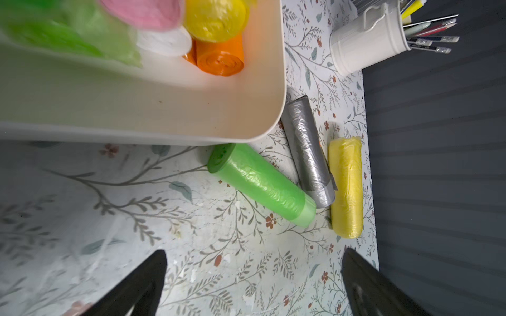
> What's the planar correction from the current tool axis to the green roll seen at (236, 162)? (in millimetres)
Move the gripper 14mm to the left and 15mm up.
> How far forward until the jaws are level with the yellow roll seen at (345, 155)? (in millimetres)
Still 204mm.
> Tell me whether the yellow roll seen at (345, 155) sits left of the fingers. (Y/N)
N.
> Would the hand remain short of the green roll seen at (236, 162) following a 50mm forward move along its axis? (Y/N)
Y.
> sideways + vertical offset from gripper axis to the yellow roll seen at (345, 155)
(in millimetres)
In gripper coordinates, pointing the fingers straight at the yellow roll seen at (345, 155) calls for a shift of 156mm to the right and 43mm down.
